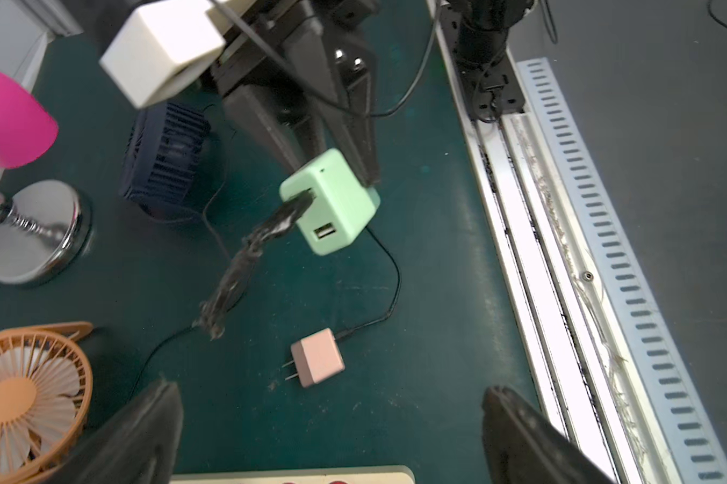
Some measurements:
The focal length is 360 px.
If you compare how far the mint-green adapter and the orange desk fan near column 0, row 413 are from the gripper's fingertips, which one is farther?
The orange desk fan
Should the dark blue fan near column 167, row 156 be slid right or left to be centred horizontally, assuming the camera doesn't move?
Right
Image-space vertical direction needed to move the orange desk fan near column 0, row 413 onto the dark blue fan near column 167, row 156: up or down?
Up
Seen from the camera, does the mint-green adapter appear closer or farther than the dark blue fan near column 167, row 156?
Closer
